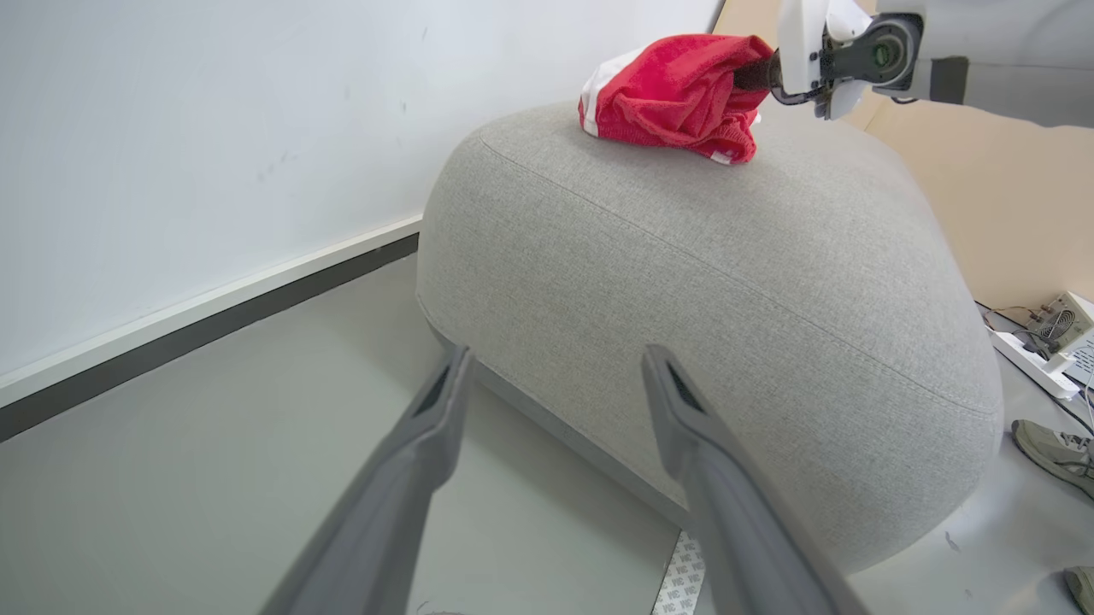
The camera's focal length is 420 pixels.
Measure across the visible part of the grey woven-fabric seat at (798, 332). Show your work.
Real span ≈ 52.0 cm
Edge pixels: (425, 217), (1000, 395)
Span in pixels = √((1000 − 425)² + (395 − 217)²) = 602 px
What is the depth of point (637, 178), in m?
0.37
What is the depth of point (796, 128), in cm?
54.7
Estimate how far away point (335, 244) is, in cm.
61.1
